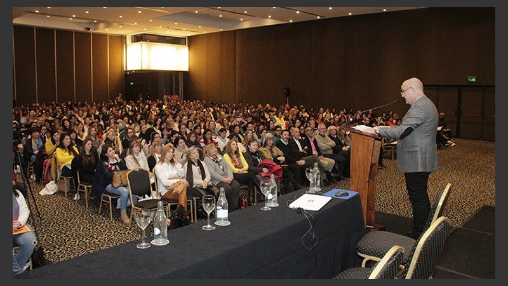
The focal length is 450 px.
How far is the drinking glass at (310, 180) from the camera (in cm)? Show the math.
Edge pixels: (310, 167), (312, 193)
Physical span ≈ 25.2 cm
Span in pixels = √((312 − 310)² + (193 − 167)²) = 26 px
Distance from the camera = focal length × physical span ÷ span in pixels = 450 × 25.2 ÷ 26 = 436.2 cm
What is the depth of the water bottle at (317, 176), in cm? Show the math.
Edge pixels: (316, 162), (317, 191)
Physical span ≈ 28.4 cm
Span in pixels = √((317 − 316)² + (191 − 162)²) = 29 px
Distance from the camera = focal length × physical span ÷ span in pixels = 450 × 28.4 ÷ 29 = 440.7 cm
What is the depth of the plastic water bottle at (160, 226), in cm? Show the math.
Edge pixels: (162, 201), (156, 246)
Physical span ≈ 27.9 cm
Span in pixels = √((162 − 156)² + (246 − 201)²) = 45 px
Distance from the camera = focal length × physical span ÷ span in pixels = 450 × 27.9 ÷ 45 = 279.0 cm
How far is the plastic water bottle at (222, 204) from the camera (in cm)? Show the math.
Edge pixels: (223, 187), (220, 226)
Physical span ≈ 27.8 cm
Span in pixels = √((223 − 220)² + (226 − 187)²) = 39 px
Distance from the camera = focal length × physical span ÷ span in pixels = 450 × 27.8 ÷ 39 = 320.8 cm
